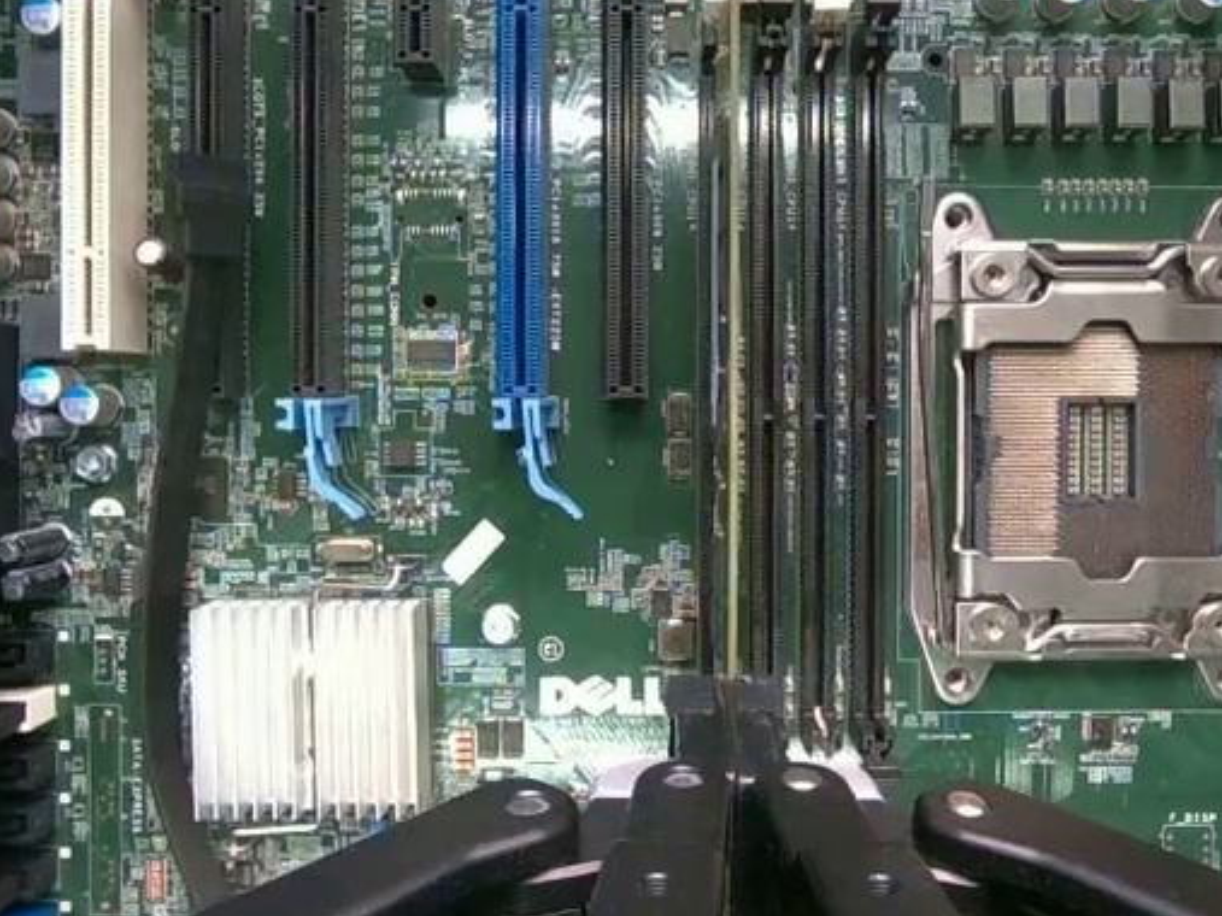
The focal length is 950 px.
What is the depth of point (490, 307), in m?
0.19
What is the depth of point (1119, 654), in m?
0.19
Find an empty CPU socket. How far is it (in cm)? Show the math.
Pixel: (1097, 454)
Edges: (1101, 242), (1101, 659)
Apparent size = 659 - 242 = 417 px
Physical size ~ 8.4 cm
Distance = focal length * physical size / apparent size = 950 * 8.4 / 417 = 19.1 cm
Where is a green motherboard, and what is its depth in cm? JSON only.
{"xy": [594, 695], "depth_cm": 19.3}
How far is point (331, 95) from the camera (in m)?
0.19
